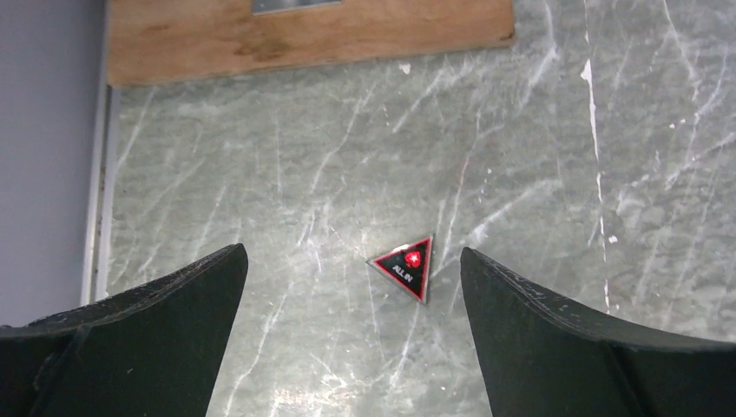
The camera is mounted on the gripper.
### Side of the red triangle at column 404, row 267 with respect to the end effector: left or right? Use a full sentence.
To center on the red triangle at column 404, row 267, the arm must translate right.

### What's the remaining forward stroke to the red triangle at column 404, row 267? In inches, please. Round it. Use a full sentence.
Ignoring sideways offset, the red triangle at column 404, row 267 is ahead of the fingertips along the gripper's axis by 4 inches.

